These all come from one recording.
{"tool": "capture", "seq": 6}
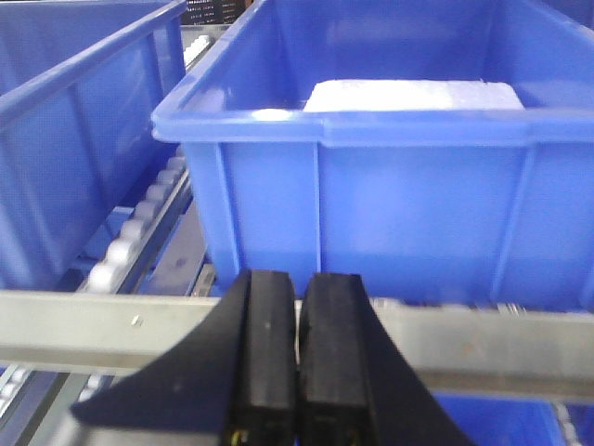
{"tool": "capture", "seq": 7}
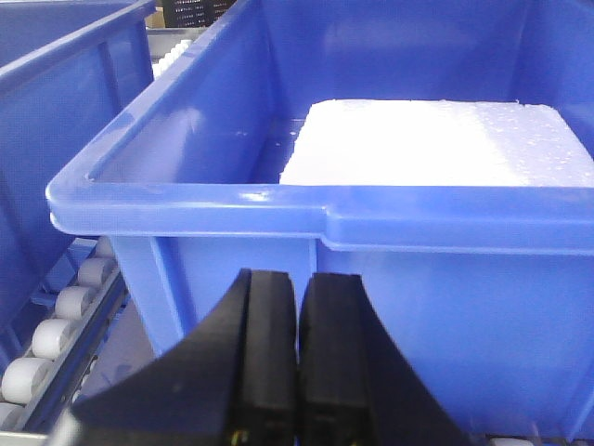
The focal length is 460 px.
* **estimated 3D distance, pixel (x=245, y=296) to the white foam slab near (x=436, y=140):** 13.6 inches
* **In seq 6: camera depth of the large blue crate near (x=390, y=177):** 12.5 inches
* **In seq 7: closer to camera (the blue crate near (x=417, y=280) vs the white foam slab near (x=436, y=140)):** the blue crate
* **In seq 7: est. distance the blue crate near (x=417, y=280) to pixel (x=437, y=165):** 7.8 inches
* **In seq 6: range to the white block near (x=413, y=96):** 21.4 inches
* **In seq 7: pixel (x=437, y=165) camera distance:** 14.4 inches
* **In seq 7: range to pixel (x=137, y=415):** 2.5 inches
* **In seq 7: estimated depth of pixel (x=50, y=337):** 13.1 inches
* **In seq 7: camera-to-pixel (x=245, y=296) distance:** 3.9 inches
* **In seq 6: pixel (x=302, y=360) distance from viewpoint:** 3.5 inches
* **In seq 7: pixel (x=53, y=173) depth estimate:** 15.1 inches
